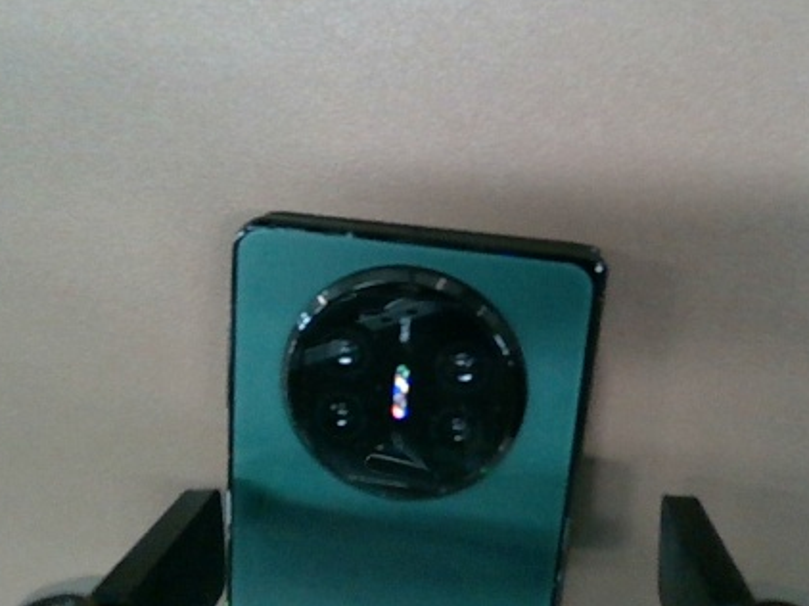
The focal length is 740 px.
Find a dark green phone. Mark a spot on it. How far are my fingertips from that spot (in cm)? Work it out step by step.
Where the fingertips would meet: at (448, 512), depth ≈ 16.4 cm
Dark green phone: at (413, 359), depth ≈ 13.8 cm
Ahead = object depth - fingertip depth = 13.8 - 16.4 = -2.6 cm
Right of the fingertips ≈ -0.5 cm
Down from the fingertips ≈ -3.8 cm
Distance = √(ahead² + right² + down²) = √((-2.6)² + (-0.5)² + (-3.8)²) = 4.6 cm
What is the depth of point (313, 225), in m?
0.142
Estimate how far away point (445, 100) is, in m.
0.142
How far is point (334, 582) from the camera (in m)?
0.152
